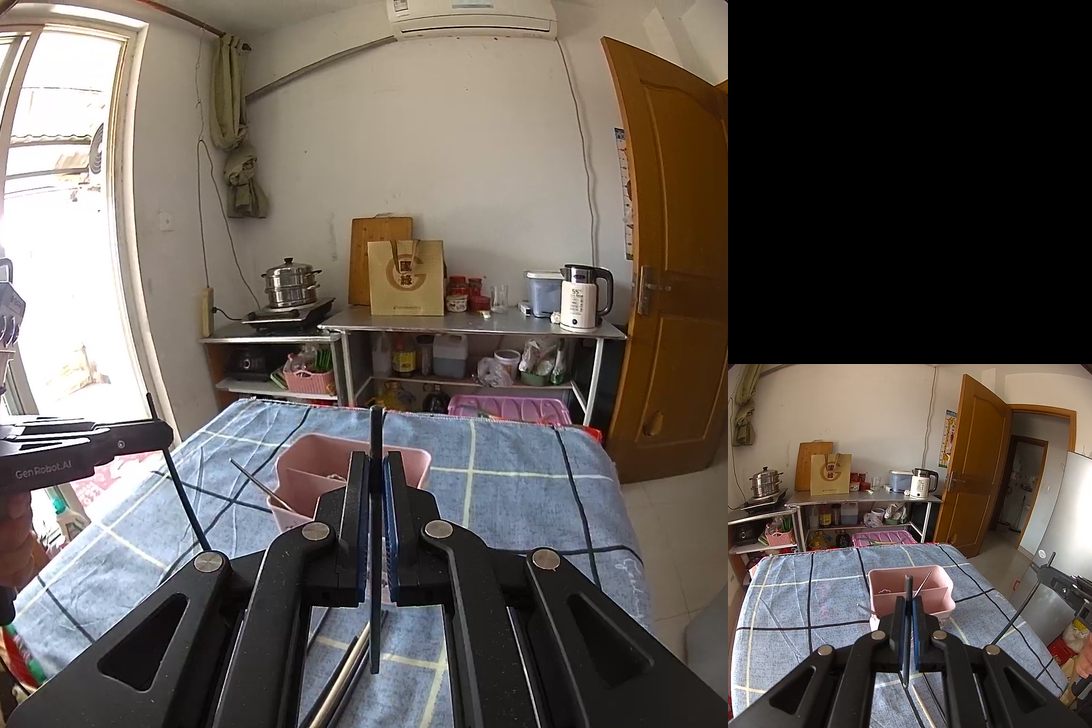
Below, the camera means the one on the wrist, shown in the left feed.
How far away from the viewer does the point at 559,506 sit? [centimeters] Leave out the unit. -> 38.2
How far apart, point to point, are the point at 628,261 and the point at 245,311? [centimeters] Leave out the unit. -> 203.3
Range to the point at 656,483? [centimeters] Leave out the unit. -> 111.9
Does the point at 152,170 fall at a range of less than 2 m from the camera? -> Yes.
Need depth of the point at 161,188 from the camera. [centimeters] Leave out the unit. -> 119.0
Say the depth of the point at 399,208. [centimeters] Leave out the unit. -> 154.5
